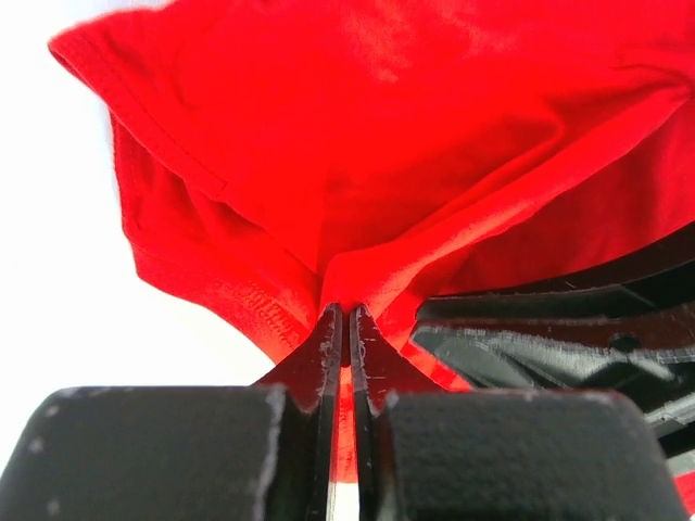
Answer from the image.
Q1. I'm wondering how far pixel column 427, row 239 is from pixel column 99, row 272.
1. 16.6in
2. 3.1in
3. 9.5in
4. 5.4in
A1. 4. 5.4in

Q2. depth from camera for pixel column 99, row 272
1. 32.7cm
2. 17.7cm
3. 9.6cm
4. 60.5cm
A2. 2. 17.7cm

